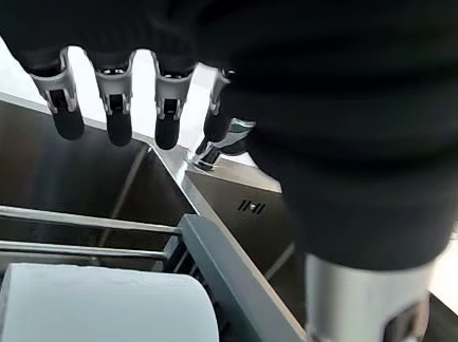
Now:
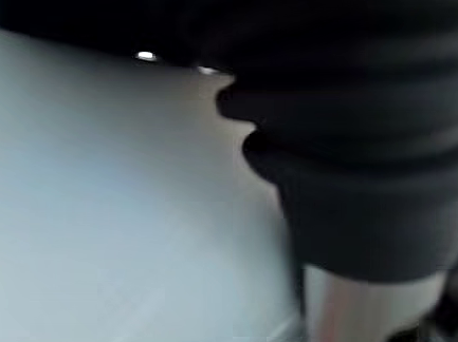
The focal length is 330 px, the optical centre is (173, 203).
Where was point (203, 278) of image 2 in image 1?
[75, 334]
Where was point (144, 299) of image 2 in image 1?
[46, 341]
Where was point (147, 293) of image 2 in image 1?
[48, 339]
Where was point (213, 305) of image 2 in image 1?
out of view
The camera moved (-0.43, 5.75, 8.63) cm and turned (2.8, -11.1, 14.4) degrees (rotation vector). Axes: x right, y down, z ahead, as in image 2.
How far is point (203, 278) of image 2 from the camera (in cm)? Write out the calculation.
Same point in image 1: (75, 334)
Lens distortion: small
Corrected for the turn = (75, 334) rotated by (-2.8, 11.1, -14.4) degrees = (176, 361)
Parallax in y = 361 - 278 = 83 px
Pixels from centre = 361 - 203 = 158 px
Depth = (focal length · move down - pixels from centre · move ahead) / parallax = (330 · 5.75 - 158 · 8.63) / 83 = (1897.5 - 1363.54) / 83 = 533.96 / 83 = 6.4 cm
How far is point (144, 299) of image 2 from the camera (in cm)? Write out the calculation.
Same point in image 1: (46, 341)
Lens distortion: small
Corrected for the turn = (46, 341) rotated by (-2.8, 11.1, -14.4) degrees = (151, 373)
Parallax in y = 373 - 299 = 74 px
Pixels from centre = 373 - 203 = 170 px
Depth = (focal length · move down - pixels from centre · move ahead) / parallax = (330 · 5.75 - 170 · 8.63) / 74 = (1897.5 - 1467.1) / 74 = 430.4 / 74 = 5.8 cm
